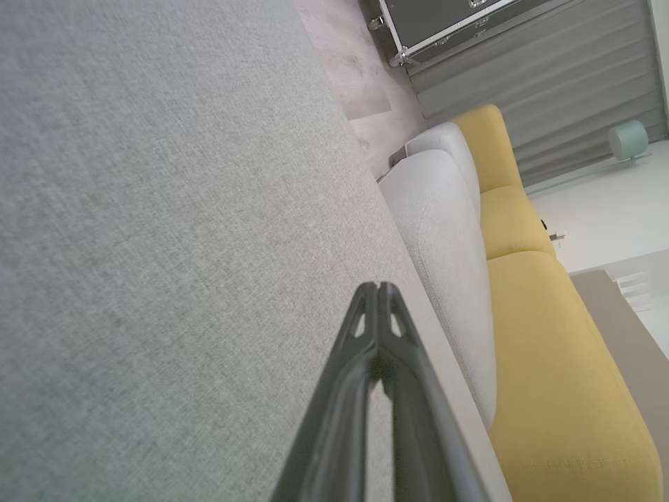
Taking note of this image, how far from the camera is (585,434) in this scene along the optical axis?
67.6 centimetres

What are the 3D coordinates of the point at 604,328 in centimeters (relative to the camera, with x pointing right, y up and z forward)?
(113.3, -32.3, 127.7)

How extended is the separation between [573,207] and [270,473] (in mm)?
2942

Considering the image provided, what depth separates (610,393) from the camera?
74.6 centimetres

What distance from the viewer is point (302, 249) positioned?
221mm

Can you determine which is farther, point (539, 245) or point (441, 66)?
point (441, 66)

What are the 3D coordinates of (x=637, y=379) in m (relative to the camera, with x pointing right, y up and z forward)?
(1.034, -0.440, 1.005)

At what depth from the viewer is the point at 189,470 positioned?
0.420 feet

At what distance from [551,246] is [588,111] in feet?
7.020

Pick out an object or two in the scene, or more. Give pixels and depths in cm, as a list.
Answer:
- mint lamp (627, 139): 243.1 cm

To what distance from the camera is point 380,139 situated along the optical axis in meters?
1.801

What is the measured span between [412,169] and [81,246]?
1.125 meters

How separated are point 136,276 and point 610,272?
214.6 cm

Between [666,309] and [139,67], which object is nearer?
[139,67]

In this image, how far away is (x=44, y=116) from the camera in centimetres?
12.5

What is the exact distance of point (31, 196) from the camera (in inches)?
4.54

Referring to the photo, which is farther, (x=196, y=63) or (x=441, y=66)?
(x=441, y=66)

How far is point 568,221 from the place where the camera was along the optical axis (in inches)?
88.07
